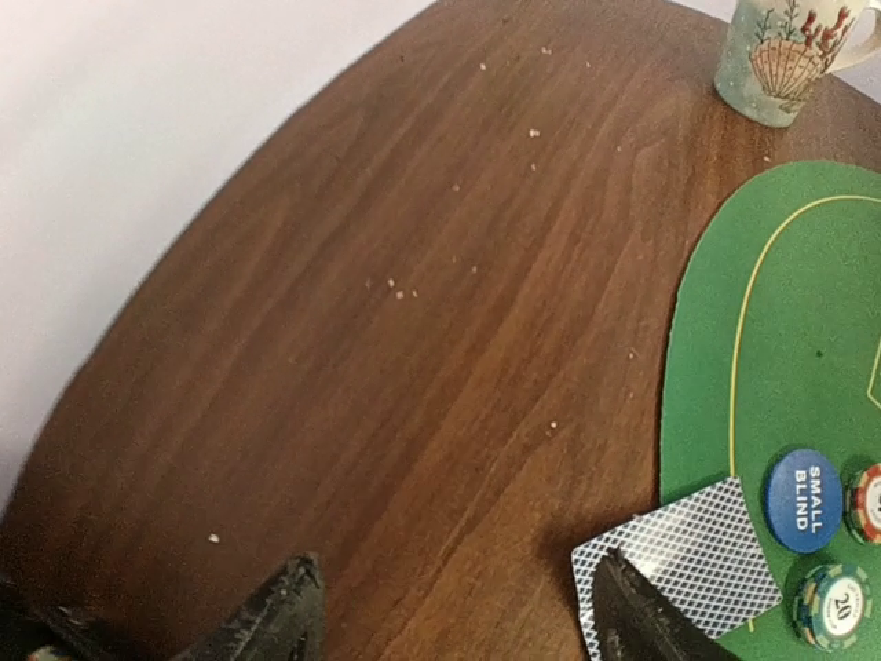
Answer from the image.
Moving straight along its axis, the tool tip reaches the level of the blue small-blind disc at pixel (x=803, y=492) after 5.8 centimetres.
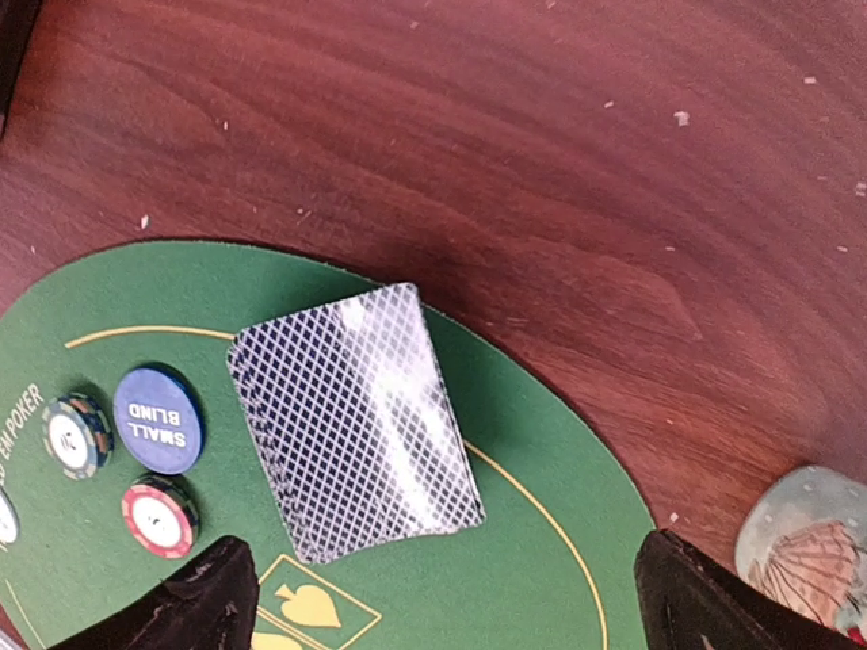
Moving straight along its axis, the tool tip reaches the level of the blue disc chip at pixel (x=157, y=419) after 7.5 centimetres.
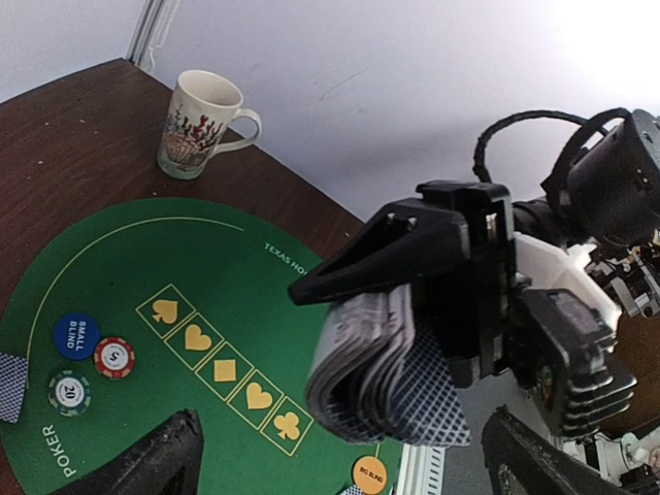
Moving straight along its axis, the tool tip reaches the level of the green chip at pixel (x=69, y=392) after 8.5 centimetres.
